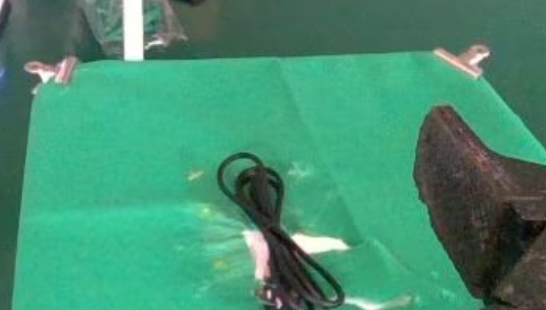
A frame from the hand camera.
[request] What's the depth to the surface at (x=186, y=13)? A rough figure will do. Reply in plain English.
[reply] The range from the camera to the surface at (x=186, y=13) is 2.36 m.
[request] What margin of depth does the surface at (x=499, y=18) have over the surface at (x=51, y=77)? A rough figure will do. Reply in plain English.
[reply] With the surface at (x=51, y=77) set to zero depth, the surface at (x=499, y=18) sits at 1.64 m.
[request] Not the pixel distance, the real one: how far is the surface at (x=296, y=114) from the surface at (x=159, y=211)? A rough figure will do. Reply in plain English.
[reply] In the real scene, the surface at (x=296, y=114) and the surface at (x=159, y=211) are separated by 0.24 m, point to point.
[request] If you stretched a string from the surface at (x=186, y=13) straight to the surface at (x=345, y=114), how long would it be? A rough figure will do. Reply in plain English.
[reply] Going straight from the surface at (x=186, y=13) to the surface at (x=345, y=114) covers 1.60 m.
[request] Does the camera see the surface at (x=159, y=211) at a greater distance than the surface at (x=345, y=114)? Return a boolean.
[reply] False
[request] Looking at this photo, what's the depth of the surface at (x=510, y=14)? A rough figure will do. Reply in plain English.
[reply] The surface at (x=510, y=14) sits 2.53 m from the camera.
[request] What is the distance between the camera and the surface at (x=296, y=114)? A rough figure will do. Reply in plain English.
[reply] The surface at (x=296, y=114) appears at a camera distance of 0.87 m.
